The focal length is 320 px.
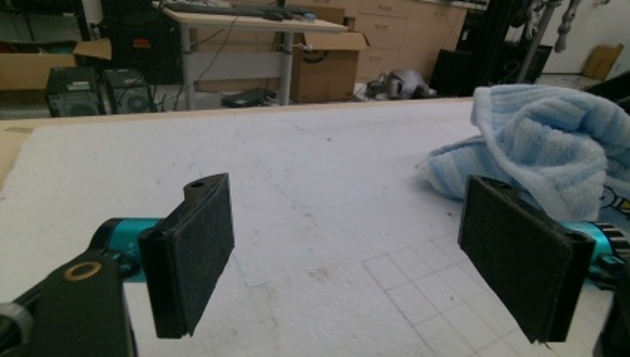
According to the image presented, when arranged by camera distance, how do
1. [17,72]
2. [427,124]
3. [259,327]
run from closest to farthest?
[259,327] → [427,124] → [17,72]

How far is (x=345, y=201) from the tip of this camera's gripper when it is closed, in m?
0.145

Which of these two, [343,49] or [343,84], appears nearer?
[343,49]

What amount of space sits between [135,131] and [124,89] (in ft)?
4.251

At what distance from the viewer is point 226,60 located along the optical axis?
1802 millimetres

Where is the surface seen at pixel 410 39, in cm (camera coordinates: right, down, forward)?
(86.4, -125.8, 290.7)

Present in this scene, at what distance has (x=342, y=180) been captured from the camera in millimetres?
286

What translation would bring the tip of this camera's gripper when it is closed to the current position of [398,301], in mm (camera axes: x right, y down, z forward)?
(37, 60, 65)

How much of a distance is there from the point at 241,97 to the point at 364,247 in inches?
89.61

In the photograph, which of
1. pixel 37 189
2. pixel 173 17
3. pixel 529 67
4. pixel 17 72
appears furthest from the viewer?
pixel 529 67

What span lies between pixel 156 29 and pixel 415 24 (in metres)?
2.110

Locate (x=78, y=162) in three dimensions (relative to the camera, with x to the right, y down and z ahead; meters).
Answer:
(-0.195, -0.013, 0.262)

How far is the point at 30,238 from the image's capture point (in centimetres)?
18.8

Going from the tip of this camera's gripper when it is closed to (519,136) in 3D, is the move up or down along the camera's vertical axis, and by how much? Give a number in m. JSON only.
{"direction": "up", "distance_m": 0.038}

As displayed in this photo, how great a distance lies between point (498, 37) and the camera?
2.330 m

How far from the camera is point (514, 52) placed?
300.9cm

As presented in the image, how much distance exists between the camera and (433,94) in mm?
2481

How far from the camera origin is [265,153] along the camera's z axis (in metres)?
0.313

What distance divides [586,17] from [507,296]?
5039 mm

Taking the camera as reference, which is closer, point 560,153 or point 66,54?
point 560,153

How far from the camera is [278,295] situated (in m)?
0.173

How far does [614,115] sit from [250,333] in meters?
0.265

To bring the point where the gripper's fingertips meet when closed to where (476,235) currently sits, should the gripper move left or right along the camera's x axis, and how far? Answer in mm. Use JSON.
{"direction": "right", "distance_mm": 39}

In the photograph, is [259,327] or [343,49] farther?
[343,49]

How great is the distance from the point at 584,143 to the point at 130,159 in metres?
0.344

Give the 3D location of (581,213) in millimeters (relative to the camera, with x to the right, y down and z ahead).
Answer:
(171, 22, 206)

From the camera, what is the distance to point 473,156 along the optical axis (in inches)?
10.17
